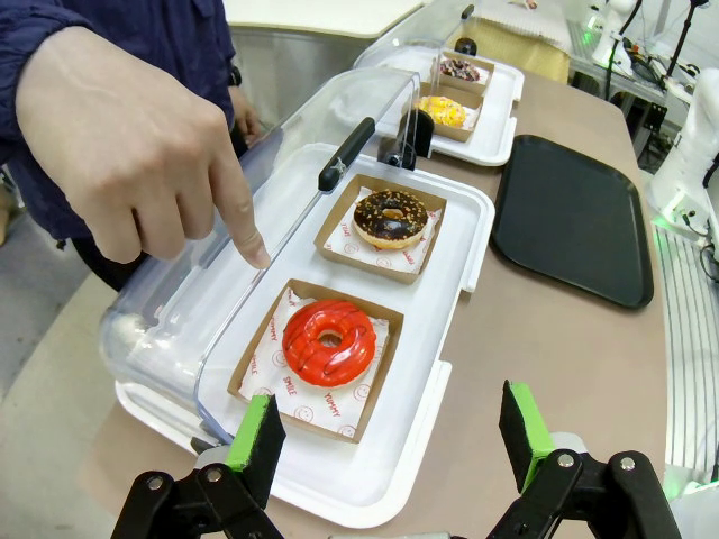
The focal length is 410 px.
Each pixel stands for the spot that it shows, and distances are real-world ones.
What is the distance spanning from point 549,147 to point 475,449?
1.897ft

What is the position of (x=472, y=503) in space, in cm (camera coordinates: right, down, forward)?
(10.5, 21.2, 32.9)

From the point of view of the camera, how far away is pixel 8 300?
4.489ft

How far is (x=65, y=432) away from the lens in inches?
41.95

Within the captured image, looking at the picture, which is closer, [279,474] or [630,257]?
[279,474]

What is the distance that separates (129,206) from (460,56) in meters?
0.929

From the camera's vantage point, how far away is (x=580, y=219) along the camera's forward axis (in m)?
0.574

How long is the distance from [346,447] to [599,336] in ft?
1.102

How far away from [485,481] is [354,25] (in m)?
1.193

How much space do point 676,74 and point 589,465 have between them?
2.476 m

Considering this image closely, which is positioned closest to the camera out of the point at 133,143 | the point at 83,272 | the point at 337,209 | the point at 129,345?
the point at 133,143

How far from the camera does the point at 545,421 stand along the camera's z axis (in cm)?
38.0

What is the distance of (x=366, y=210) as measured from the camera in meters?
0.500

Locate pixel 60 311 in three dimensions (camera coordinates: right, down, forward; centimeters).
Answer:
(-123.6, 14.9, 136.0)

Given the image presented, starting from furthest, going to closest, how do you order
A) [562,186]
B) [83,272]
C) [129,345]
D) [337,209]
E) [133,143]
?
[83,272] > [562,186] > [337,209] > [129,345] > [133,143]

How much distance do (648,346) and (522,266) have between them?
0.210 meters

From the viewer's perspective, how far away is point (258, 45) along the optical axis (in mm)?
1356

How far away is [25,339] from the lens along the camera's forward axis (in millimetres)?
1265

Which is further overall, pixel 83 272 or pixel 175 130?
pixel 83 272

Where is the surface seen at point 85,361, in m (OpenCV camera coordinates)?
(-1.005, 0.314, 1.241)

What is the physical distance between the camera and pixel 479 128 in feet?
2.295

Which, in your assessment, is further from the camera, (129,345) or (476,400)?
(476,400)

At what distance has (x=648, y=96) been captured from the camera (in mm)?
1418
